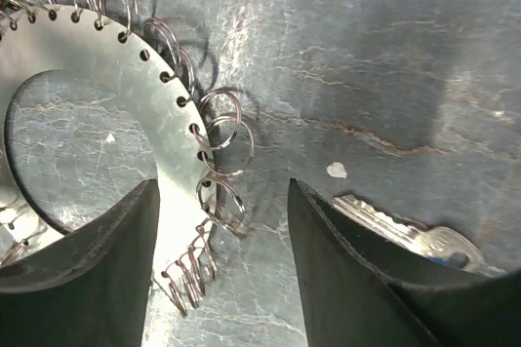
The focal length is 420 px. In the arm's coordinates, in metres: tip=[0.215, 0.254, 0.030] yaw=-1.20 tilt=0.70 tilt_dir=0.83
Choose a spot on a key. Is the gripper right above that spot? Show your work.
Key: pixel (438, 243)
Spot straight below the gripper: (242, 171)
Offset right in the picture ≈ 0.074 m
Offset up in the picture ≈ -0.019 m
Picture right, in the arm's axes = (cos(yaw), sin(yaw)) = (cos(-1.20), sin(-1.20)) = (0.362, -0.932)
Picture up, in the arm's axes = (-sin(yaw), cos(yaw)) = (0.932, 0.362)
Move = offset right · picture right + offset up · picture up = 0.074 · (0.362, -0.932) + (-0.019) · (0.932, 0.362) = (0.009, -0.076) m
Target = tip + move = (0.215, 0.254) + (0.009, -0.076) = (0.224, 0.178) m
Distance to move = √(0.009² + (-0.076)²) = 0.077 m
Lined up (within 0.02 m)? 0.077 ≥ 0.02, so no
